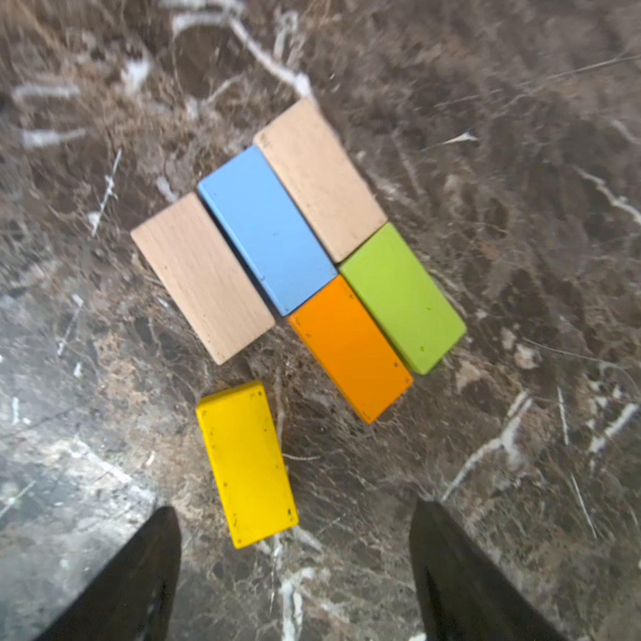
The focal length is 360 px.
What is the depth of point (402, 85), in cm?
17.2
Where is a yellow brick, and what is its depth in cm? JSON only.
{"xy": [245, 464], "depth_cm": 15.0}
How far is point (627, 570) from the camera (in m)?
0.210
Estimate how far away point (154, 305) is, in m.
0.154
